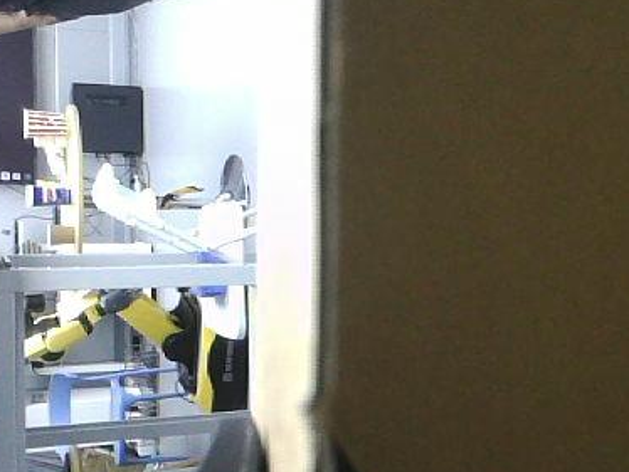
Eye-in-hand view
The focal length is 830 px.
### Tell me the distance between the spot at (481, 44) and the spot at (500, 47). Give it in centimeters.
0.2 cm

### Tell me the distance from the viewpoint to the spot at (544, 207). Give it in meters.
0.093 m

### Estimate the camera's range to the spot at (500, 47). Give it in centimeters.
9.1 cm

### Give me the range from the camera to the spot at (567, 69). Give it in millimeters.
91 mm

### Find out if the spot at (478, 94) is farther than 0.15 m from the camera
no

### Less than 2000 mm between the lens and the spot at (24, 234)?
no

